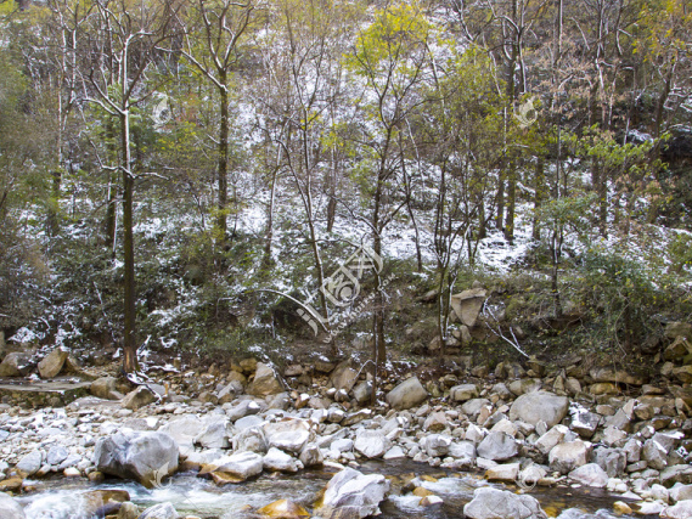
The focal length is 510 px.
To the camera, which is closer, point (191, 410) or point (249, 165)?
point (191, 410)

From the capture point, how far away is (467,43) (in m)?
16.1

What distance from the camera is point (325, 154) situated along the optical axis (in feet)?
53.5

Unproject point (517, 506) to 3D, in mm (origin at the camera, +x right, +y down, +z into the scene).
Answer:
(2028, 2933, 5816)

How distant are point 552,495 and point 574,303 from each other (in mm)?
4886

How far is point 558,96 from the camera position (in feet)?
51.3

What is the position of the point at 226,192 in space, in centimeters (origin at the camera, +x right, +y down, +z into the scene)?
(-344, -188, 1476)

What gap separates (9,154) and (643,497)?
1638cm

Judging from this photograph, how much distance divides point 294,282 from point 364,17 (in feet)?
25.0

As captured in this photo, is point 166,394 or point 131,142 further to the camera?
point 131,142

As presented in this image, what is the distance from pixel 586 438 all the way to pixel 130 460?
7.16m

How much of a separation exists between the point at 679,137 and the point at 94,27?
20.7m

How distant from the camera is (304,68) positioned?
15.1m

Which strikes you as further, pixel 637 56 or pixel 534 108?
pixel 637 56

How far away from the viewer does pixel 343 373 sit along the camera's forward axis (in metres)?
11.6

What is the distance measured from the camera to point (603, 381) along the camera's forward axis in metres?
9.56

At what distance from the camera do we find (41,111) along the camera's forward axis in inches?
658

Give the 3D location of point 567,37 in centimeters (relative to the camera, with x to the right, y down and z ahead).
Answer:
(720, -718, 1704)

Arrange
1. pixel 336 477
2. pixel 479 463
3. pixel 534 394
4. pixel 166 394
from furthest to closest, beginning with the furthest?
pixel 166 394, pixel 534 394, pixel 479 463, pixel 336 477

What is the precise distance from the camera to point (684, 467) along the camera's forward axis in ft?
23.1

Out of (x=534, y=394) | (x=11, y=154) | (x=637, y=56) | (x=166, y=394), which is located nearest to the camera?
(x=534, y=394)

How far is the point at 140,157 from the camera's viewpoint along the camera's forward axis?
16.6m

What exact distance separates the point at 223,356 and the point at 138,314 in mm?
3411
